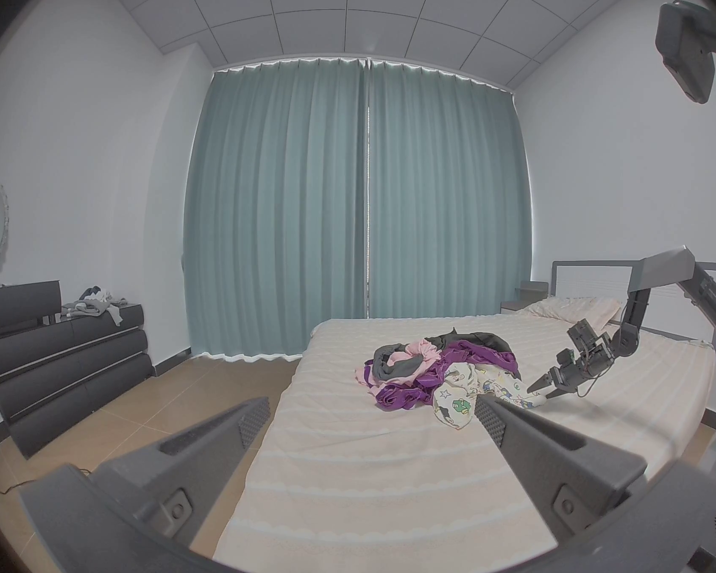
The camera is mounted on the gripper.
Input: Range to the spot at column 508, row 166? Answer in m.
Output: ~1.763 meters
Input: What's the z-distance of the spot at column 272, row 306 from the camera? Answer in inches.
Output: ~69.1 inches
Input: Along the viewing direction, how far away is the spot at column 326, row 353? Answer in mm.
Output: ~864 millimeters
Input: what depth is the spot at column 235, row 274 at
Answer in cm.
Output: ~171.7 centimeters
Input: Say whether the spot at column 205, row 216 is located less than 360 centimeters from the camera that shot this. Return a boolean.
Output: true
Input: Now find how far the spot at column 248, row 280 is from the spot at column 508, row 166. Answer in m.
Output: ~2.672 meters
